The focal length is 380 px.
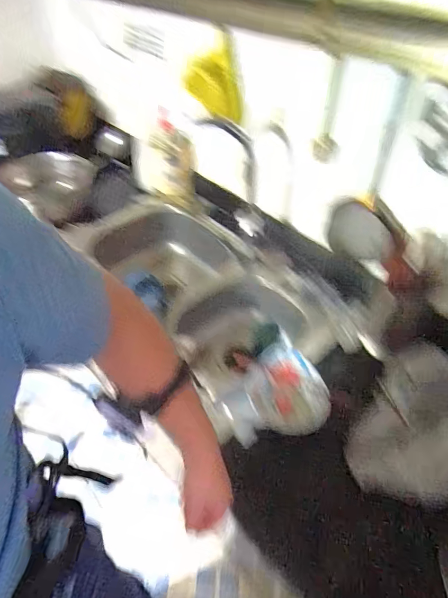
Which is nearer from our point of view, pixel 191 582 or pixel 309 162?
pixel 309 162

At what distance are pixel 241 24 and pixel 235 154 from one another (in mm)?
656

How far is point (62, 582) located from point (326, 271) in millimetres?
787

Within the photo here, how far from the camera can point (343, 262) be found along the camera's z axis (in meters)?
0.912

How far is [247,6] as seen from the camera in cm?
33.9

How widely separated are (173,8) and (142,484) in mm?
1269

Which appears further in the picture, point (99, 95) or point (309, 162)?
point (99, 95)

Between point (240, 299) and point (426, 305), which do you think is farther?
point (240, 299)

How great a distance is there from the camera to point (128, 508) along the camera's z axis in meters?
1.245

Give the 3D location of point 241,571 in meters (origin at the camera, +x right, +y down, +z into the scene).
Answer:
(0.052, 0.826, 1.161)

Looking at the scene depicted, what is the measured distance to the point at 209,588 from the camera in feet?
3.752

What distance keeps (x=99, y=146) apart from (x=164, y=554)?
1501 mm

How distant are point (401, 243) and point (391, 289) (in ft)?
0.391

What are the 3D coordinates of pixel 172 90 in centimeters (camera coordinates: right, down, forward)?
(-15.6, -62.9, 115.8)

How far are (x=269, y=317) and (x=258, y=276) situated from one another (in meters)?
0.110

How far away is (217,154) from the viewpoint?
3.583 feet

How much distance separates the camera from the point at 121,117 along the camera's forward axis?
1.487 m

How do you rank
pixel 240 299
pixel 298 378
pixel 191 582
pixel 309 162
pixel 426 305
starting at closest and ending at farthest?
pixel 298 378, pixel 426 305, pixel 309 162, pixel 240 299, pixel 191 582

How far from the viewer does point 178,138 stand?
1179 millimetres

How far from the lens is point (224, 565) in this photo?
3.874ft

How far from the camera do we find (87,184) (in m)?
1.255

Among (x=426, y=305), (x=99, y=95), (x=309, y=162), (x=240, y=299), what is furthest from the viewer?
(x=99, y=95)

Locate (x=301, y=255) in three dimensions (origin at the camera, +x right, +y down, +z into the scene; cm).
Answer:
(19.9, -11.1, 98.0)
